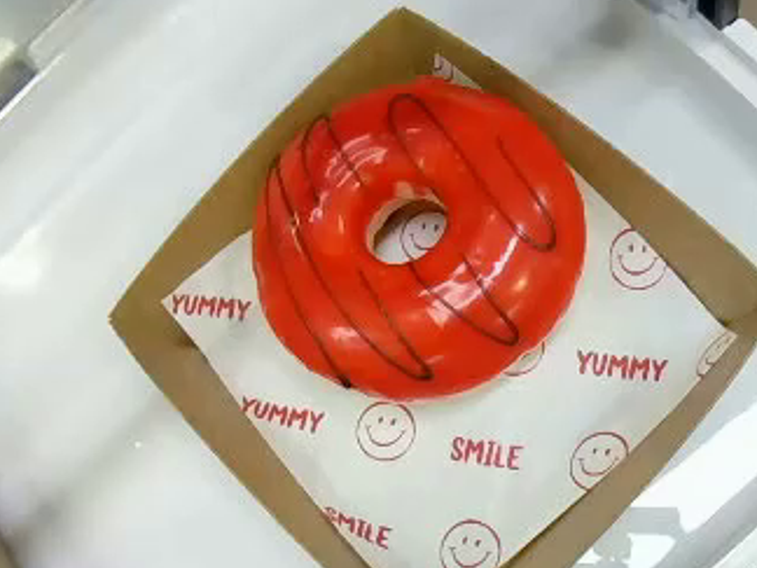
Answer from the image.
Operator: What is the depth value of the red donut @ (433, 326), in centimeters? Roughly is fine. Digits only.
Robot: 22
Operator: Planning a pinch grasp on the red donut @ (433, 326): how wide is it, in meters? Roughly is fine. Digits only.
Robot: 0.09
